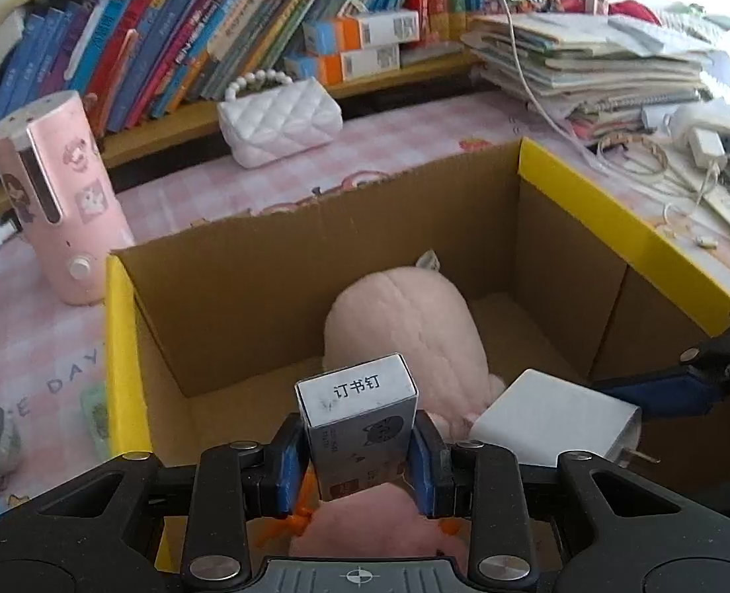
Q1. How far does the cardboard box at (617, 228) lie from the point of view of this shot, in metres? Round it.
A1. 0.22 metres

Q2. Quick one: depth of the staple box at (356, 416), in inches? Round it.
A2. 5 inches

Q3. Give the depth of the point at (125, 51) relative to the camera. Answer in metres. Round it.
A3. 0.49 metres

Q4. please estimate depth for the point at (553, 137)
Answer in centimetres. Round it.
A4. 53 centimetres

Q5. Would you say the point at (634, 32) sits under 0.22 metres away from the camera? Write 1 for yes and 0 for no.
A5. 0

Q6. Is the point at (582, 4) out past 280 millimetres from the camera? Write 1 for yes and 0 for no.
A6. 1

